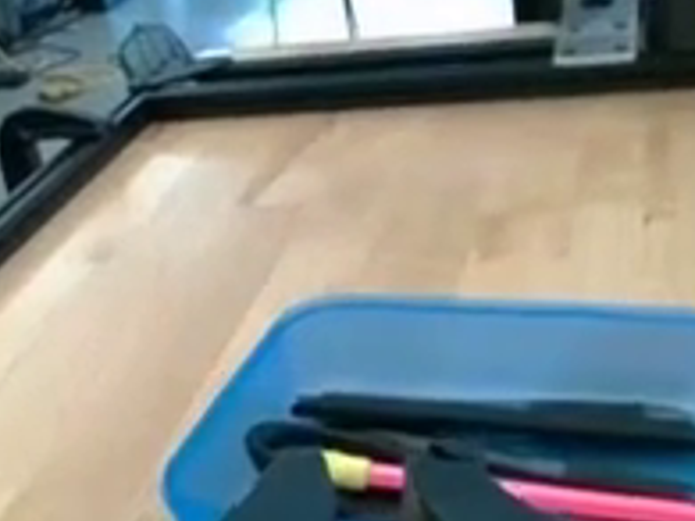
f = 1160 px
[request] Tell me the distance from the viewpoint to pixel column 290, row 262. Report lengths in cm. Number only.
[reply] 58.9
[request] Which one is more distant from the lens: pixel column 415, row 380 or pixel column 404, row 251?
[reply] pixel column 404, row 251
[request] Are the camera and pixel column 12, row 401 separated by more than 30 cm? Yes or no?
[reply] yes
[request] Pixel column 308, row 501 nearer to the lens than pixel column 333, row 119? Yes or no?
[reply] yes
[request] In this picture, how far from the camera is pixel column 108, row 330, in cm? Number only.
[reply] 54.8
